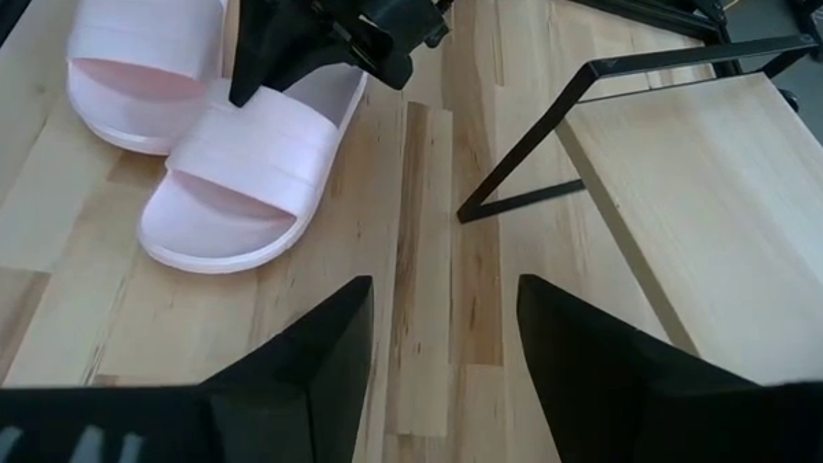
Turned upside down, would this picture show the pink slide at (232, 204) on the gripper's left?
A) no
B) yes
A)
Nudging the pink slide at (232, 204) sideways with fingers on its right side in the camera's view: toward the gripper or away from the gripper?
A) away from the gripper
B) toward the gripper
A)
